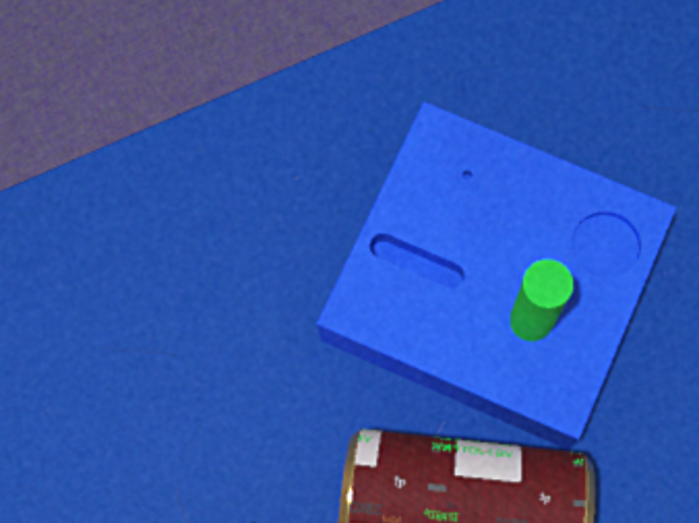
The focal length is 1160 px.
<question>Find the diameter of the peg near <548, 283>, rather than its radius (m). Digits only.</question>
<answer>0.023</answer>
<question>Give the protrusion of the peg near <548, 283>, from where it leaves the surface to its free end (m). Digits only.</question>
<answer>0.069</answer>
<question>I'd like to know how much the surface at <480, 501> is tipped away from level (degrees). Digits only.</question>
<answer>0</answer>
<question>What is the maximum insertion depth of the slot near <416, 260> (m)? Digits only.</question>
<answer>0.015</answer>
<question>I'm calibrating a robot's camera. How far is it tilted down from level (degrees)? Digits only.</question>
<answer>73</answer>
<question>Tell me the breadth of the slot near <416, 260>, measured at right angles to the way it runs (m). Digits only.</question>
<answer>0.014</answer>
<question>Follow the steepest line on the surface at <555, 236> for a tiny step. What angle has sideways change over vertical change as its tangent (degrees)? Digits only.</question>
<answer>90</answer>
